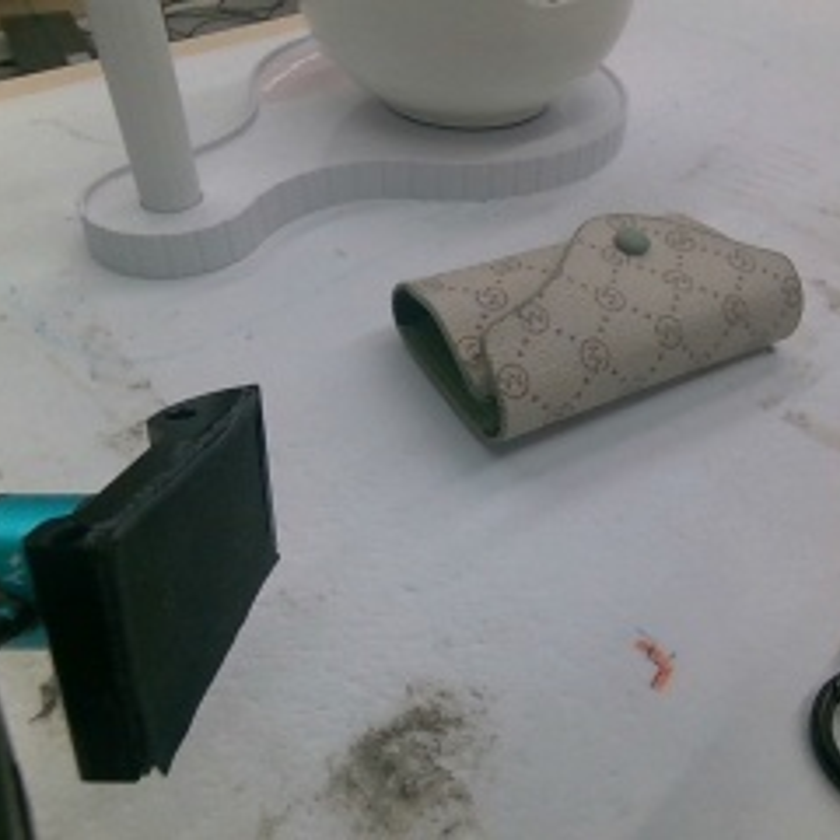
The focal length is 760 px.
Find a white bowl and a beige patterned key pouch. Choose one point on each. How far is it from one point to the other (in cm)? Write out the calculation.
White bowl: pixel (467, 61), depth ~ 27.3 cm
Beige patterned key pouch: pixel (544, 330), depth ~ 19.0 cm
Gap in the image plane ~ 11.0 cm
Depth gap = 27.3 - 19.0 = 8.3 cm
Straight-line distance = sqrt(gap in the image plane**2 + depth gap**2) = sqrt(11.0**2 + 8.3**2) = 13.8 cm
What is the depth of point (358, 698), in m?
0.150
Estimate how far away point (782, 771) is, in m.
0.145
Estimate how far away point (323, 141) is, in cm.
29.6
